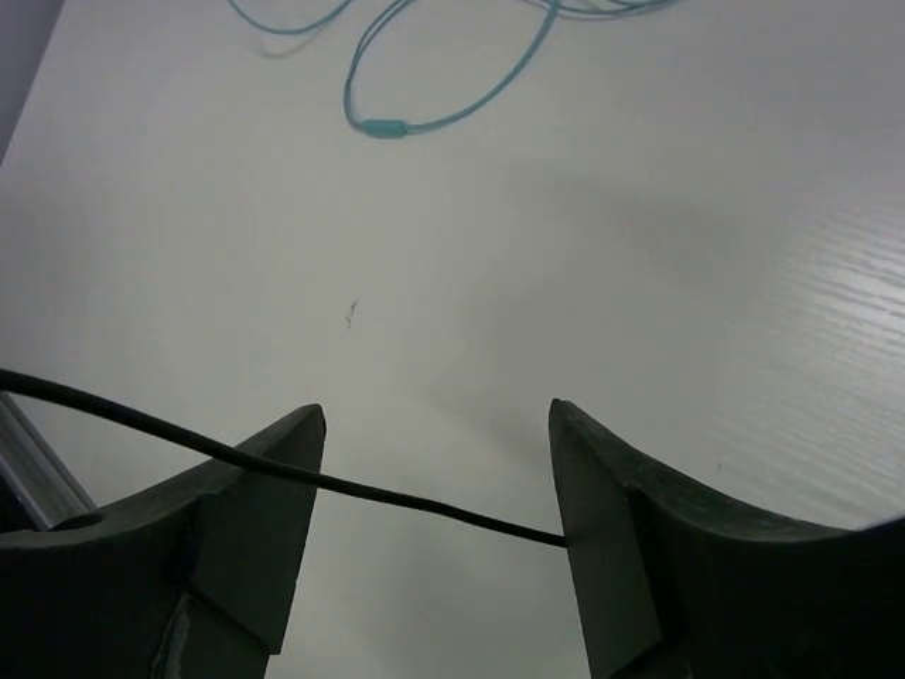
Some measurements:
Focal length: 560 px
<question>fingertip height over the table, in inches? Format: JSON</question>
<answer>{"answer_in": 3.0}</answer>
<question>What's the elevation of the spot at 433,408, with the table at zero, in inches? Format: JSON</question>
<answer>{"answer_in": 0.0}</answer>
